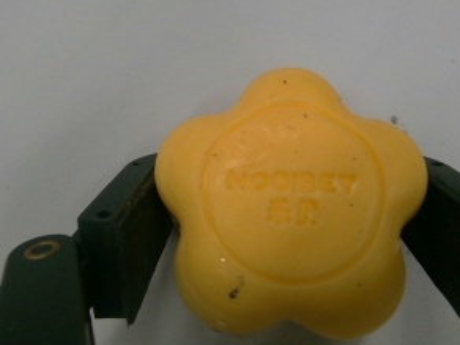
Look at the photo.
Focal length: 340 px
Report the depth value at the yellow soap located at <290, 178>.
roughly 6.5 centimeters
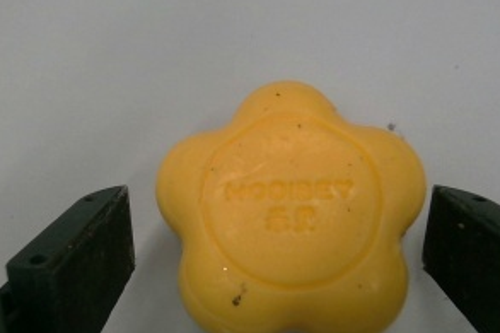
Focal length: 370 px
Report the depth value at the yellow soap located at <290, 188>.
roughly 8.2 centimeters
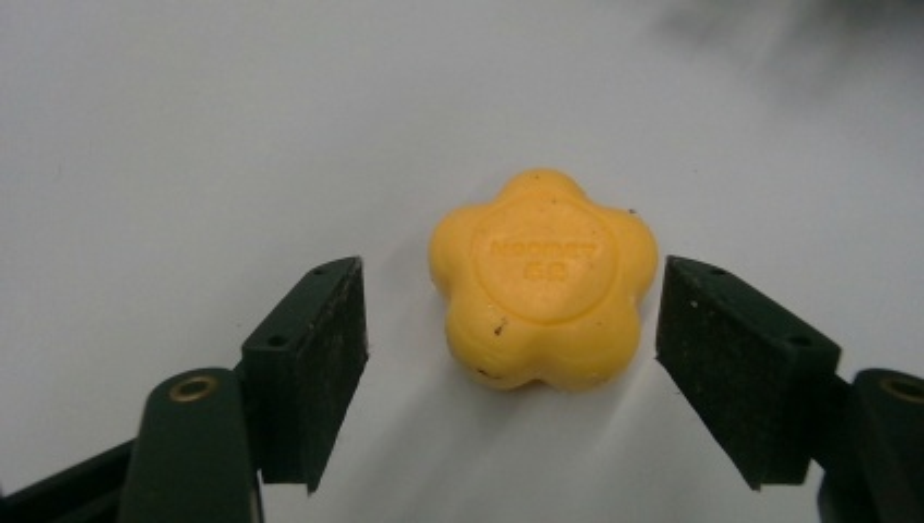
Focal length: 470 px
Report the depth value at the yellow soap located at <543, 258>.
roughly 12.6 centimeters
